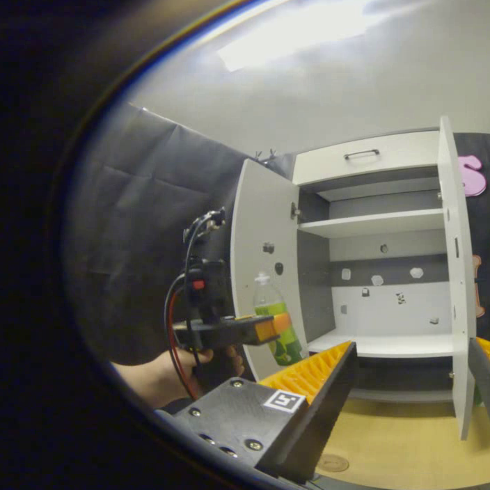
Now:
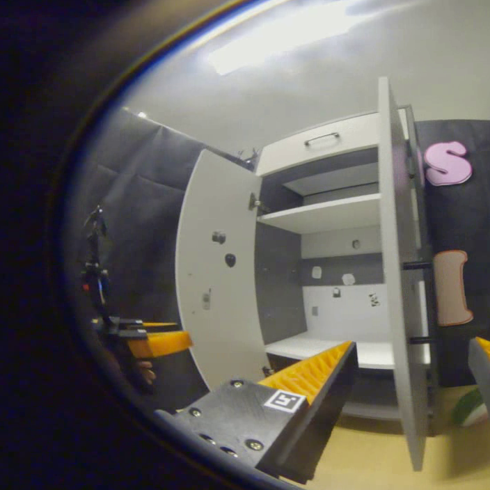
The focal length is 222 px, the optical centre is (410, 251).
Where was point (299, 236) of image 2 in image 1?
[327, 241]
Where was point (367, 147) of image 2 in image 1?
[411, 166]
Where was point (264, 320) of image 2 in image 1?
[305, 321]
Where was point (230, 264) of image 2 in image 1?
[278, 272]
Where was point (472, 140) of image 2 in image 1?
[487, 155]
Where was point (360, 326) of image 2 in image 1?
[387, 322]
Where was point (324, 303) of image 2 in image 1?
[353, 302]
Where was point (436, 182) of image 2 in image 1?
hidden
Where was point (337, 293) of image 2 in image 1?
[366, 293]
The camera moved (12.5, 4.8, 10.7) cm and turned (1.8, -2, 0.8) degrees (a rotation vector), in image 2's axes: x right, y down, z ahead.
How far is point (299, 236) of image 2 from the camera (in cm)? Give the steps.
Match in image 1: (327, 241)
Lens distortion: too large to triangulate
Depth ≈ 80.3 cm
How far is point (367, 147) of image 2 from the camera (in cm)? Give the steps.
Match in image 1: (411, 166)
Lens distortion: too large to triangulate
Depth ≈ 54.1 cm
